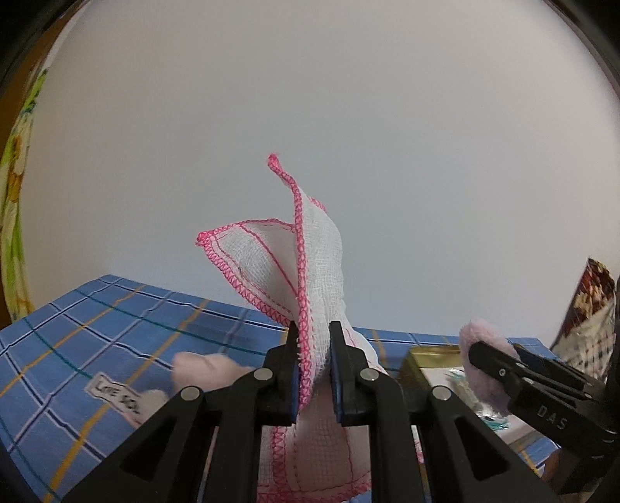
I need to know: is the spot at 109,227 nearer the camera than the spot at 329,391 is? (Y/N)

N

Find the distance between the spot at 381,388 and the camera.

Looks like 6.7 cm.

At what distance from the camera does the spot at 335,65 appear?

I'd say 30.8 cm.

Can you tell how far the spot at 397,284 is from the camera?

Estimated at 40.9 cm.

